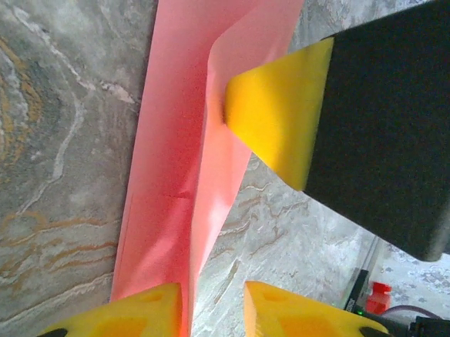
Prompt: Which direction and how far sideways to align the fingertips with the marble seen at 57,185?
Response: Left 3.8 centimeters.

